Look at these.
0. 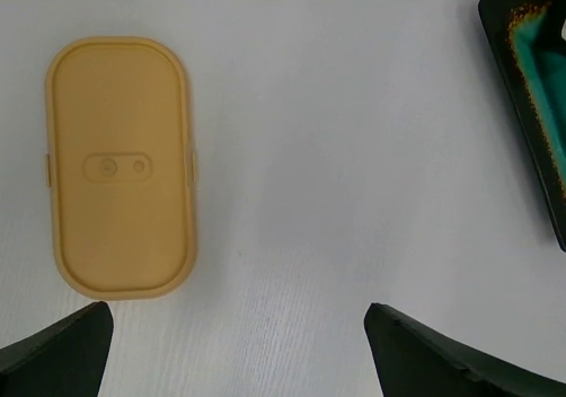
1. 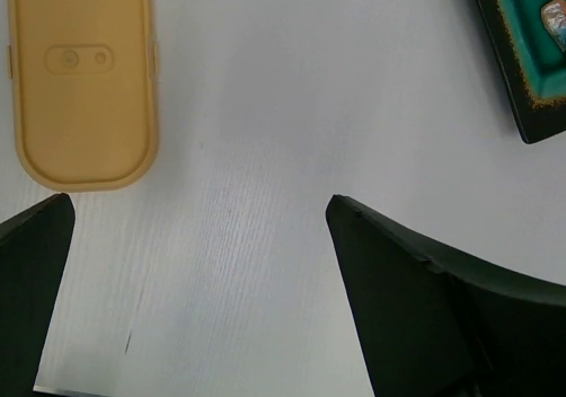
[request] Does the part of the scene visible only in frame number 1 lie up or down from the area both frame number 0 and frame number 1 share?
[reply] down
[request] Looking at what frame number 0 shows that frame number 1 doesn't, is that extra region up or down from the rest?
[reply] up
